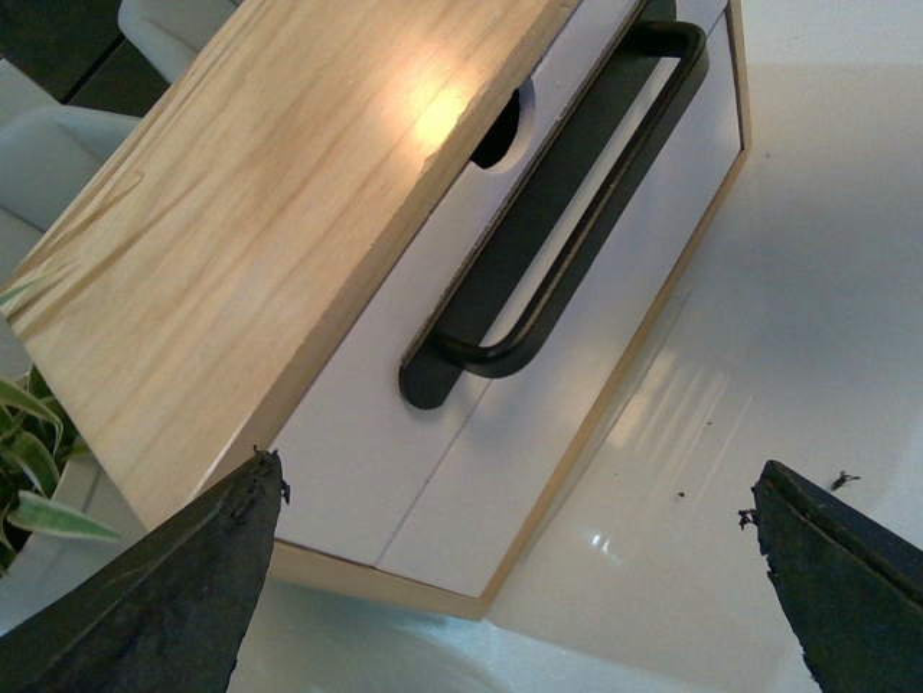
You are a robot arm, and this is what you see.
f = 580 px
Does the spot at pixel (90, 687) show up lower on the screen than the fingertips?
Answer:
yes
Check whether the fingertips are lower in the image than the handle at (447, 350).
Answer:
yes
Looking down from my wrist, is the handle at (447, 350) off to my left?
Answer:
yes
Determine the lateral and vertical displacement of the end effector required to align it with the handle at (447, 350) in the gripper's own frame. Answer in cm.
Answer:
1.3 cm left; 3.0 cm down
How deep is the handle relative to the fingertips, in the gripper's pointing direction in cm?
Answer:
roughly 9.8 cm
